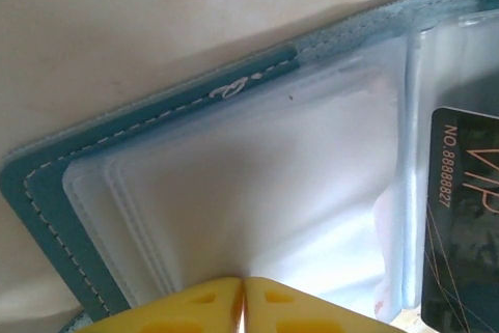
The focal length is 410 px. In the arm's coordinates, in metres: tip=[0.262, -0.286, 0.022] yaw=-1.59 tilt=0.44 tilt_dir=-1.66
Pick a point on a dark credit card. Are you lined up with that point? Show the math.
Dark credit card: pixel (483, 164)
Going straight down, the gripper lands at: (222, 267)
Error right in the image ≈ 0.054 m
Error up in the image ≈ 0.028 m
Image right, in the arm's axes = (cos(yaw), sin(yaw)) = (cos(-1.59), sin(-1.59)) = (-0.019, -1.000)
Image up, in the arm's axes = (-sin(yaw), cos(yaw)) = (1.000, -0.019)
Move = error right × image right + error up × image up = 0.054 × (-0.019, -1.000) + 0.028 × (1.000, -0.019) = (0.027, -0.055) m
Target = tip + move = (0.262, -0.286) + (0.027, -0.055) = (0.289, -0.341) m
Distance to move = √(0.027² + (-0.055)²) = 0.061 m
Lined up (within 0.02 m)? 0.061 ≥ 0.02, so no
